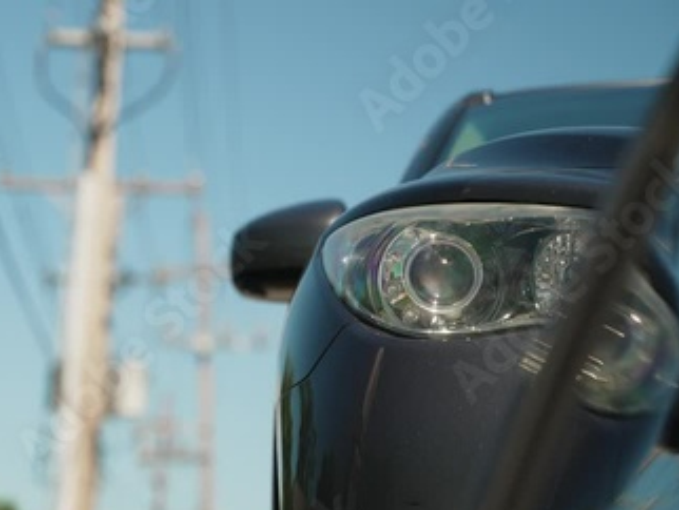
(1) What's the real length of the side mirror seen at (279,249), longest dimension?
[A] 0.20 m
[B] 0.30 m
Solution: B
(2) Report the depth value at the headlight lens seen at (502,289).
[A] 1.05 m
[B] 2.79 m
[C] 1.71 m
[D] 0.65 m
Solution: B
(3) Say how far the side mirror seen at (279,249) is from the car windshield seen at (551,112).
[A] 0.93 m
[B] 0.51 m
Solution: A
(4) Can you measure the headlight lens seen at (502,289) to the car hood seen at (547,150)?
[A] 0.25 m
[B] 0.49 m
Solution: B
